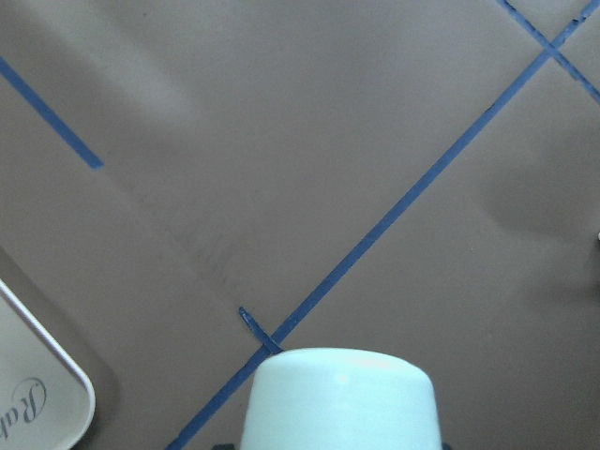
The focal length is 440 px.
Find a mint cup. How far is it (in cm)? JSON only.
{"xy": [317, 398], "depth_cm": 11.6}
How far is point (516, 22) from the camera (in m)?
0.422
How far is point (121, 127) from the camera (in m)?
0.381
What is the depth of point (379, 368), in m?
0.124
